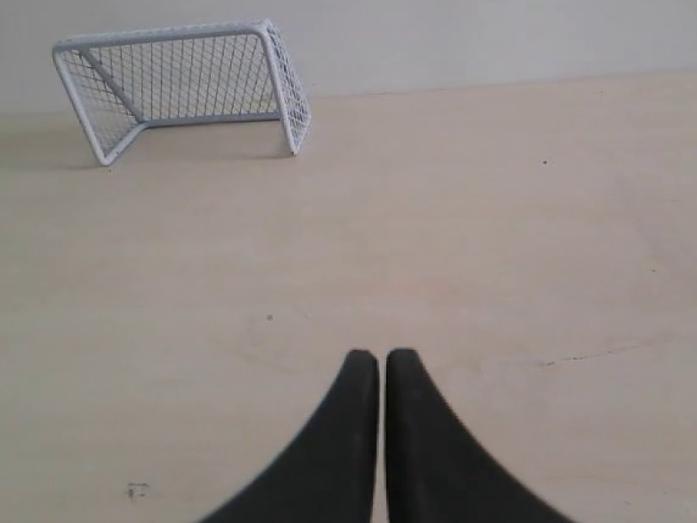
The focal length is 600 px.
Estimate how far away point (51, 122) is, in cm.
71.3
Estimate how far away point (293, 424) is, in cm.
32.6
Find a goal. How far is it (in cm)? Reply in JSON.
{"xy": [134, 82], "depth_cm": 64.6}
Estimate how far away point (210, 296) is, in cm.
42.0
